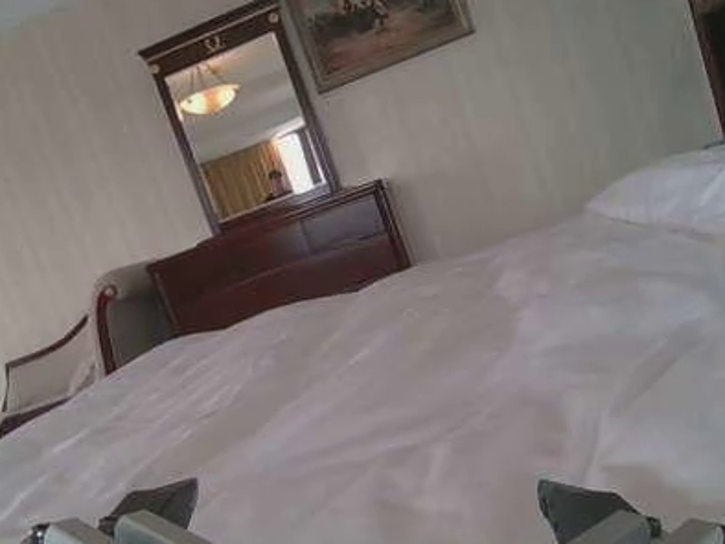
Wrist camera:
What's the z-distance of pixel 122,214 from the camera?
149.9 inches

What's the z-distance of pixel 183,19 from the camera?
144.4 inches

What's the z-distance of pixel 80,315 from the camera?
152.6 inches

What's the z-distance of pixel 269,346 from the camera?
47.3 inches

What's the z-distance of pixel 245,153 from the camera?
145.1 inches

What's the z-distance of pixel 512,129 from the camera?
141.0 inches

